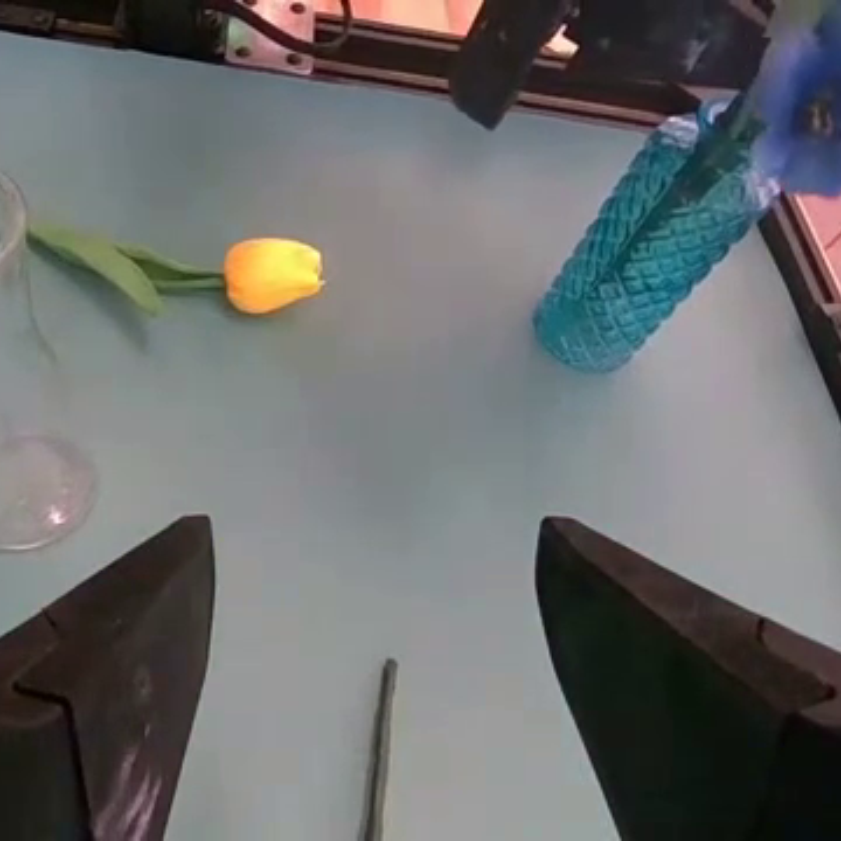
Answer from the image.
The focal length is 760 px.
Query: How far left or right, up or down, and forward or back must the fingertips move to reach the blue vase at (645, 244)? Use centimeters. Answer in JSON. Positive means right and down and forward.
Result: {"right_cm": 12.9, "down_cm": -1.6, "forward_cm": 22.5}
